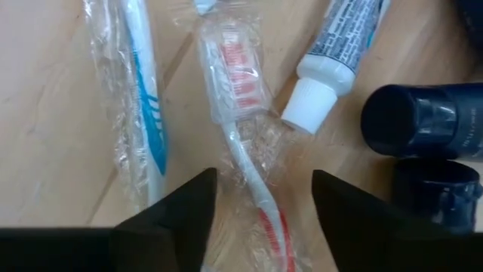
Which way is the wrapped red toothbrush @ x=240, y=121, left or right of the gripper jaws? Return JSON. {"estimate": "left"}
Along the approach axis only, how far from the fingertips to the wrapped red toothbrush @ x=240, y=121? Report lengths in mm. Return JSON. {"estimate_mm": 12}
